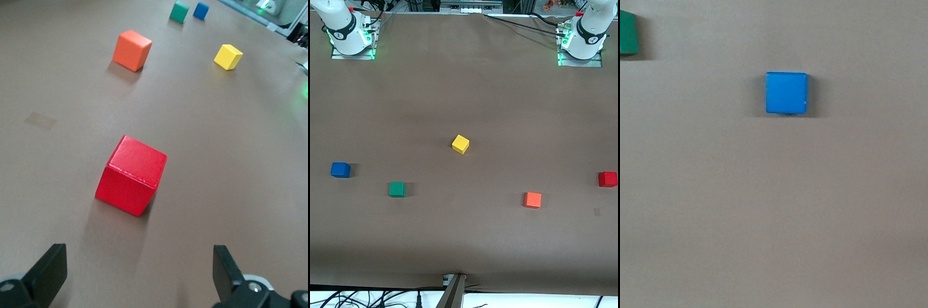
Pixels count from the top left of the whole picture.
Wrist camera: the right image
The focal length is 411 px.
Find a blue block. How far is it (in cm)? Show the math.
Location: (788, 93)
Edges: (765, 93), (808, 93)
Size in pixels = 808 − 765 = 43 px
Real size ≈ 5.4 cm
Depth = focal length × real size ÷ size in pixels = 411 × 5.4 ÷ 43 = 51.6 cm
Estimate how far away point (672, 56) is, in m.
0.545
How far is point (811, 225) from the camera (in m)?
0.612
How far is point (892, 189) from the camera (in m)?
0.591
